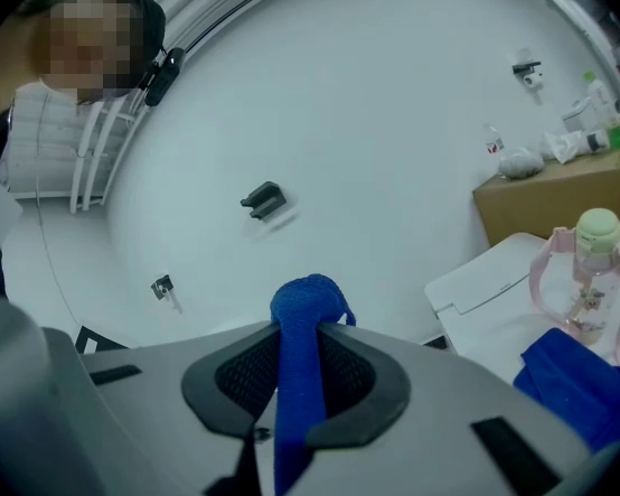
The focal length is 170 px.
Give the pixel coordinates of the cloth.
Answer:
(308, 326)

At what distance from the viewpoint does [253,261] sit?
83.3 cm

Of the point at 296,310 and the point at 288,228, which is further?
the point at 288,228

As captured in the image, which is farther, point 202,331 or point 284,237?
point 202,331

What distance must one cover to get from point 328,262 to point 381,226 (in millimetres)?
270

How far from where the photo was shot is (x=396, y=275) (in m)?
0.68

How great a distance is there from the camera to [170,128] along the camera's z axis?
0.84 m

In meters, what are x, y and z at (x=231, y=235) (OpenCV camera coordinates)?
(-0.420, -0.063, 0.841)

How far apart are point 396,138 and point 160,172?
1.52m

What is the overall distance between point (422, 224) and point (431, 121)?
44.4 centimetres

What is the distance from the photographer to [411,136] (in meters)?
0.55

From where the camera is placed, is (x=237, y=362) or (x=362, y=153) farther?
(x=362, y=153)

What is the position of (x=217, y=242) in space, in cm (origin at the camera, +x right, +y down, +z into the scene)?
(-52.0, -2.8, 87.3)

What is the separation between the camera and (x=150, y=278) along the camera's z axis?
115.6 cm

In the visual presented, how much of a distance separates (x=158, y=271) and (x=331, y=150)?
155.7cm

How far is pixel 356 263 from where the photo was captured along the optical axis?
712 millimetres

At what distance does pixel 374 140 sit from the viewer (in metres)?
0.59

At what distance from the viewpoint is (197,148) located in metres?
0.81
